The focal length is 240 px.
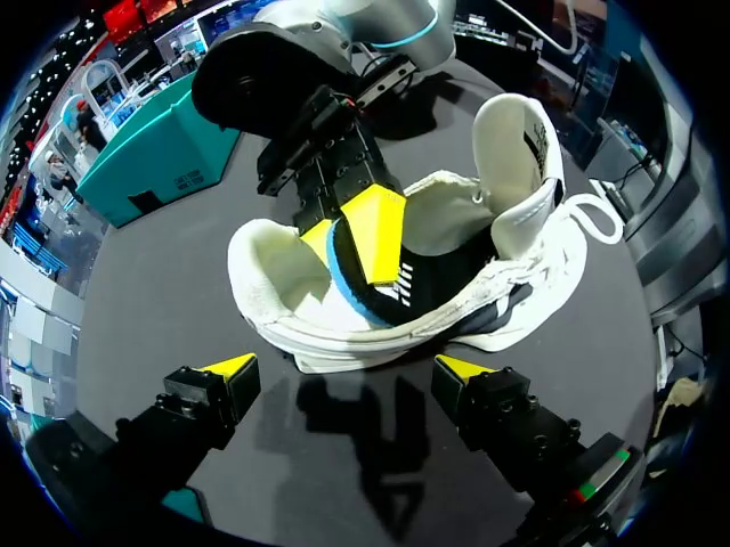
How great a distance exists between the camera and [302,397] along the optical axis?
17.1 centimetres

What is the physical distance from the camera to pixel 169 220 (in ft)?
0.913

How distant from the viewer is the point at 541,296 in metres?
0.135

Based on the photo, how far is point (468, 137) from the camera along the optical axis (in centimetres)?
29.3

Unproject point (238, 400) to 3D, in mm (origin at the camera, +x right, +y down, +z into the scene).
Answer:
(-48, 52, 80)

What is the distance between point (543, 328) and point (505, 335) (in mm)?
67

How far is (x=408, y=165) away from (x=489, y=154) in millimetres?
189

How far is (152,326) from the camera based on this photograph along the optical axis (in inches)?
8.15

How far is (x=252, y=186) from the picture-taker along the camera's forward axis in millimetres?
280

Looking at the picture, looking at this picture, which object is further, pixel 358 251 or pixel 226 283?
pixel 226 283

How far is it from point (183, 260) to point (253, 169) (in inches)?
6.22

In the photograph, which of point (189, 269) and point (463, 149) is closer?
point (189, 269)

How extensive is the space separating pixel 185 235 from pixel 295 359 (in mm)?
233

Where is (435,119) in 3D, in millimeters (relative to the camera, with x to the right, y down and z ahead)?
(126, -249, 319)

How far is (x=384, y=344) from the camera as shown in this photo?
104 mm

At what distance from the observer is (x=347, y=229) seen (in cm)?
10.8

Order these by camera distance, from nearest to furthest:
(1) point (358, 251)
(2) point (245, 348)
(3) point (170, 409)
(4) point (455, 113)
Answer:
1. (3) point (170, 409)
2. (1) point (358, 251)
3. (2) point (245, 348)
4. (4) point (455, 113)

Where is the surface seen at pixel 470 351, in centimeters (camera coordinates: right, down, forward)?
(9.2, 6.4, 17.4)

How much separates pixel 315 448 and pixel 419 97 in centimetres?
53.9

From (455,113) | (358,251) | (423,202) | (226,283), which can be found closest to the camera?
(358,251)

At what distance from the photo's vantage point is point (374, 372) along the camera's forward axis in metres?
0.176

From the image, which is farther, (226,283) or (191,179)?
(191,179)

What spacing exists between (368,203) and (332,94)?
0.068 m
